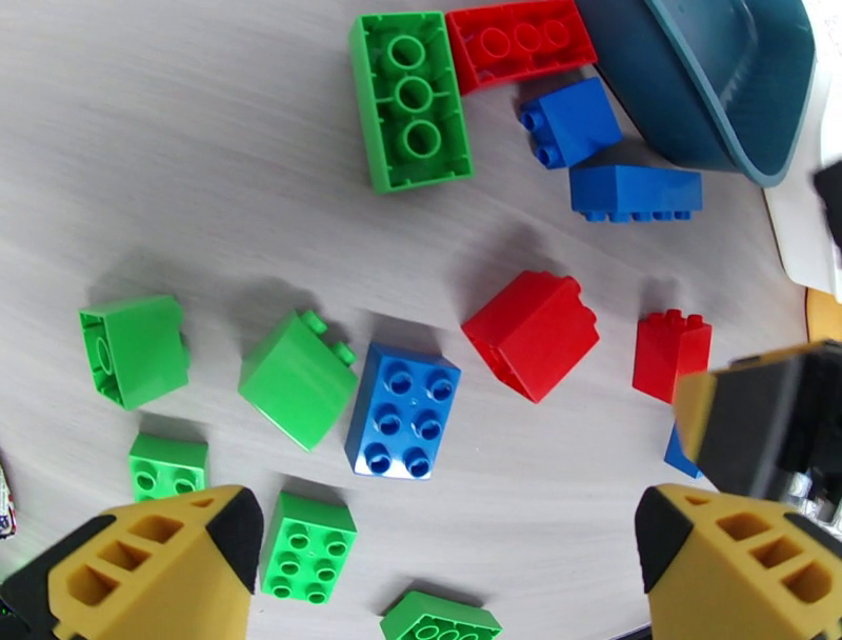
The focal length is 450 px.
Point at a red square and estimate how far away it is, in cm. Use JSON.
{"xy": [533, 332], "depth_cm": 15.9}
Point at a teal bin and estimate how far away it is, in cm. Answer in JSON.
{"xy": [717, 83], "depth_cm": 22.2}
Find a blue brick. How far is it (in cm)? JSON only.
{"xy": [407, 387], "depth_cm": 15.5}
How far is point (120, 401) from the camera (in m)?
0.113
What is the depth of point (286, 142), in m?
0.144
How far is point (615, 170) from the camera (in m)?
0.162
